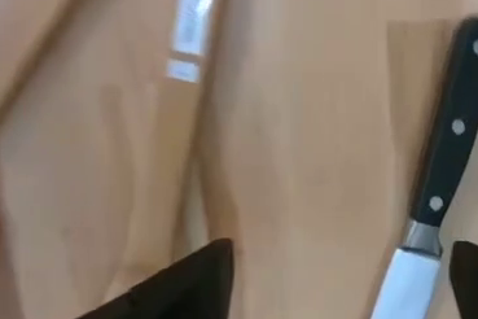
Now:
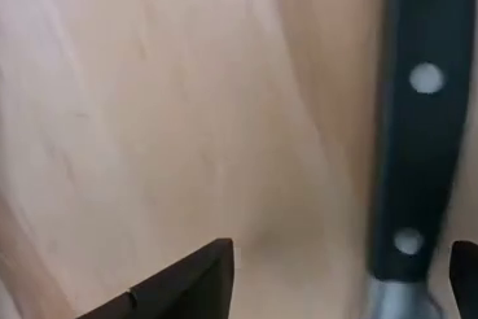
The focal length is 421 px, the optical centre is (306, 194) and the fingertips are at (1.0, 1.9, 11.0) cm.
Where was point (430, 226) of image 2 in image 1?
[447, 198]
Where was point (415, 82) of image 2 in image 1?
[453, 126]
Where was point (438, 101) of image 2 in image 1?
[461, 138]
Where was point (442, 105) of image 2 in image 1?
[460, 143]
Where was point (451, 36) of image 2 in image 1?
[472, 109]
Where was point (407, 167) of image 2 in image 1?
[442, 167]
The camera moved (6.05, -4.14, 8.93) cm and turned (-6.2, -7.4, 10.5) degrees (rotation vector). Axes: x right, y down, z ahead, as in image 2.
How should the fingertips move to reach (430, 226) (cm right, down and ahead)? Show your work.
Same point in image 1: (447, 198)
Lens distortion: small
With the camera's turn undone = (447, 198) rotated by (6.2, 7.4, -10.5) degrees = (506, 119)
Disparity in y = 119 − 226 = -107 px
Pixels from centre = 119 − 194 = -75 px
Depth = (focal length × move down − pixels from centre × move ahead) ÷ disparity = (421 × (-4.14) − (-75) × 8.93) ÷ (-107) = (-1742.94 − (-669.75)) ÷ (-107) = -1073.19 ÷ (-107) = 10.0 cm
Right of the camera = (x − centre x) × depth ÷ focal length = (430 − 306) × 10.0 ÷ 421 = 2.9 cm
Down from the camera = (y − centre y) × depth ÷ focal length = (226 − 194) × 10.0 ÷ 421 = 0.8 cm
From the fingertips = (right, down, depth) − fingertips = (2.9, 0.8, 10.0) − (1.0, 1.9, 11.0) = (1.9, -1.1, -1.0) cm
Between the fingers? maybe
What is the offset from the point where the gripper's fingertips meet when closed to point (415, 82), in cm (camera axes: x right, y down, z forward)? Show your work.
Same point in image 1: (453, 126)
Lens distortion: small
With the camera's turn undone = (453, 126) rotated by (6.2, 7.4, -10.5) degrees = (501, 40)
Disparity in x = 501 − 415 = 86 px
Pixels from centre = 501 − 306 = 195 px
Depth = (focal length × move right − pixels from centre × move ahead) ÷ disparity = (421 × 6.05 − 195 × 8.93) ÷ 86 = (2547.05 − 1741.35) ÷ 86 = 805.7 ÷ 86 = 9.4 cm
Right of the camera = (x − centre x) × depth ÷ focal length = (415 − 306) × 9.4 ÷ 421 = 2.4 cm
Down from the camera = (y − centre y) × depth ÷ focal length = (82 − 194) × 9.4 ÷ 421 = -2.5 cm
From the fingertips = (right, down, depth) − fingertips = (2.4, -2.5, 9.4) − (1.0, 1.9, 11.0) = (1.4, -4.4, -1.6) cm
Between the fingers? no
